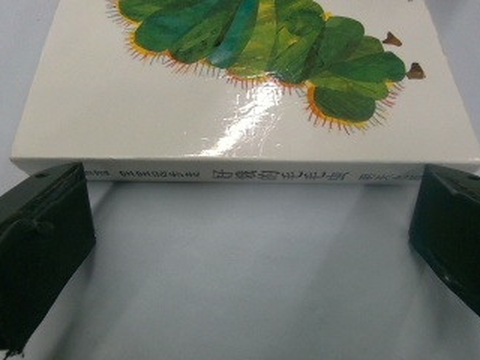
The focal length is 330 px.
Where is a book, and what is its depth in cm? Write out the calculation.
Location: (251, 90)
Edges: (30, 90), (456, 90)
Size in pixels = 456 - 30 = 426 px
True size ≈ 12.6 cm
Distance from the camera = focal length · true size / size in pixels = 330 · 12.6 / 426 = 9.8 cm
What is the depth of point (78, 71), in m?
0.099
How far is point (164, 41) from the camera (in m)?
0.104
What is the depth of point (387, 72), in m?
0.101
